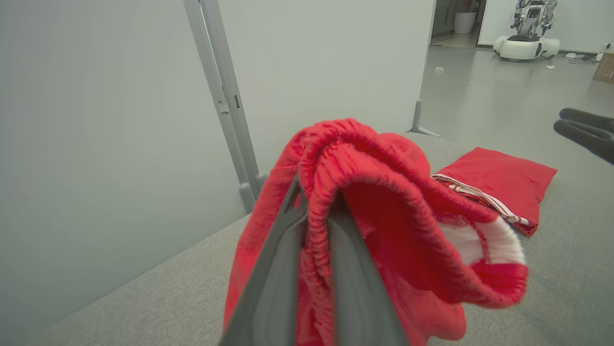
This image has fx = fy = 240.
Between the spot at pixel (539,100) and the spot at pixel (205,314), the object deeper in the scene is the spot at pixel (539,100).
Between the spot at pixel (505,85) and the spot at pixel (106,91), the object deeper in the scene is the spot at pixel (505,85).
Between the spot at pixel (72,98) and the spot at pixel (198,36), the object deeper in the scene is the spot at pixel (198,36).
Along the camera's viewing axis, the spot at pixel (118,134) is forty-eight centimetres out.
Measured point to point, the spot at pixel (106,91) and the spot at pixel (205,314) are forty-five centimetres apart.
